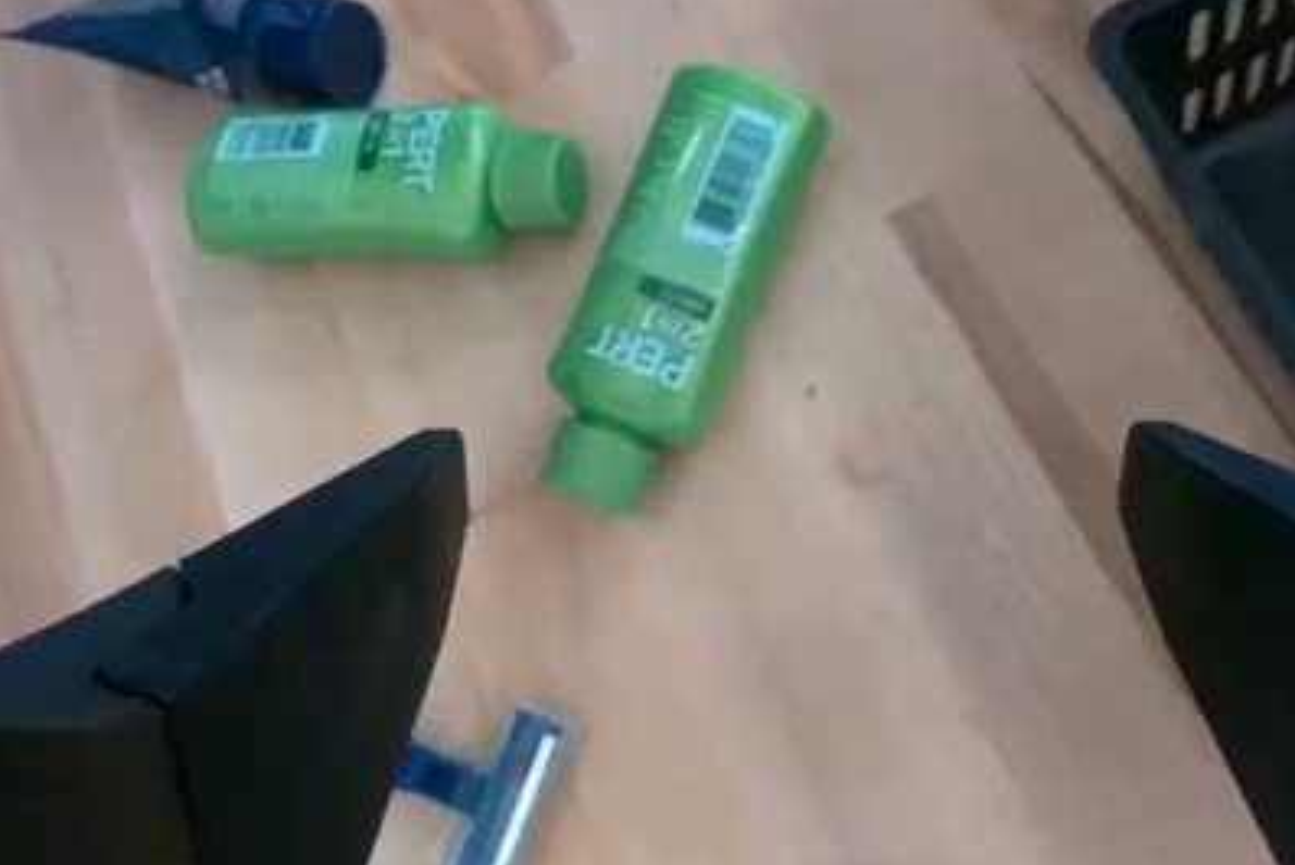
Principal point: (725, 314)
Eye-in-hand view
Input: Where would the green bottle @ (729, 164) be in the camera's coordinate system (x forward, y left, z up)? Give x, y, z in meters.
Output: [0.224, -0.002, 0.030]
